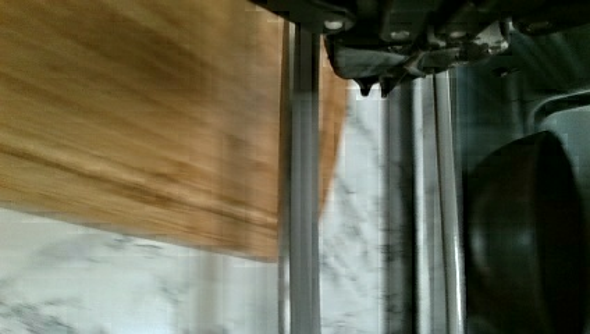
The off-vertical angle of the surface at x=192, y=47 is 89 degrees.
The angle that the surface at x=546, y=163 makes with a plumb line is 60 degrees.
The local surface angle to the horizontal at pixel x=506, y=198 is 77 degrees.
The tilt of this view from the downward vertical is 46 degrees.
